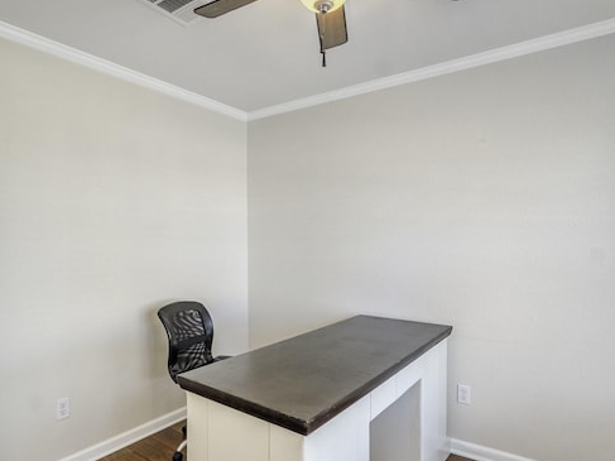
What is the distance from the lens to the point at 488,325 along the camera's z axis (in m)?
2.58

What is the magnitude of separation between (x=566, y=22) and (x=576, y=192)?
36.4 inches

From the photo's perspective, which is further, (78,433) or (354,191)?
(354,191)

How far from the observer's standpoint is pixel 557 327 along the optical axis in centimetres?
239

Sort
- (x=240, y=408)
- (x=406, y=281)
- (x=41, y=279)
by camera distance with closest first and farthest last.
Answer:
(x=240, y=408) → (x=41, y=279) → (x=406, y=281)

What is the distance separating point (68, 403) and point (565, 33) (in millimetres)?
3610

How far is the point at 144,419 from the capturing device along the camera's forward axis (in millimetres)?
2759

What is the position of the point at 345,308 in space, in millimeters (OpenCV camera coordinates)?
(286, 604, 3115)

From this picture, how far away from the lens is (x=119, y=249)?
2619 mm

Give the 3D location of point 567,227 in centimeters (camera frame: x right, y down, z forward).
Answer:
(147, -1, 237)

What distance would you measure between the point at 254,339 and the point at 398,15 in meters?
2.75

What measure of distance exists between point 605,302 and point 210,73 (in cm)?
280

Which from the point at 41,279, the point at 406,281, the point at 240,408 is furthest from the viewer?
the point at 406,281

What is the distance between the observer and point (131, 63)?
8.47ft

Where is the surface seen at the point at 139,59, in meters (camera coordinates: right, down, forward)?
(-1.08, -1.10, 2.54)

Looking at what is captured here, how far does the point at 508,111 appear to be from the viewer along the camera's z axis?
8.38ft

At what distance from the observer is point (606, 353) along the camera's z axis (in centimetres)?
227

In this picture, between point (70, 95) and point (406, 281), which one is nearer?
point (70, 95)

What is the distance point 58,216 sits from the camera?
91.0 inches

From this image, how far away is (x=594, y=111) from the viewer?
2335 mm

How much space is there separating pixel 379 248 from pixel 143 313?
1.75 metres

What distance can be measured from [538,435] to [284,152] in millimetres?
2651

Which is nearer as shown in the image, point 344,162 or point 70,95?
point 70,95
